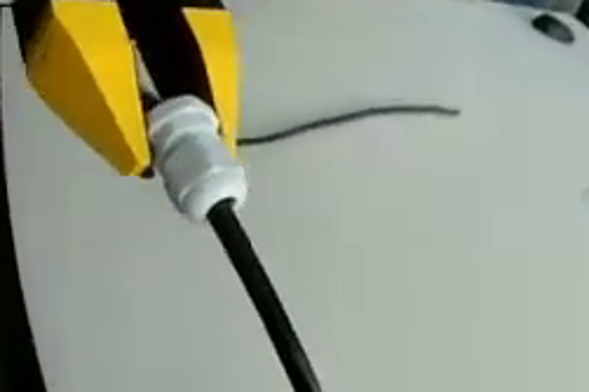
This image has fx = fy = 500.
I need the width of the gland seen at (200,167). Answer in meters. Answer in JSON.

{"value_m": 0.018}

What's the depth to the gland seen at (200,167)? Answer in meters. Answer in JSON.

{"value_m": 0.113}

